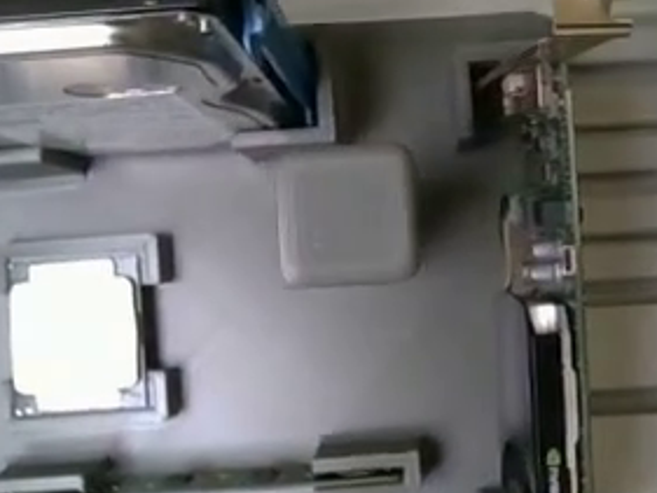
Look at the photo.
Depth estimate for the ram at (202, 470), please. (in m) 0.334
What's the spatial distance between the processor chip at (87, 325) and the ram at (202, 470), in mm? 65
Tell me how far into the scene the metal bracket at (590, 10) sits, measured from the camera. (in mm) 206
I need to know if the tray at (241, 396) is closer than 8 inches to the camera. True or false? False.
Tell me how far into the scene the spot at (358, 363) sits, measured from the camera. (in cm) 32.9
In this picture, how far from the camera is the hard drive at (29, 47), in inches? 7.6
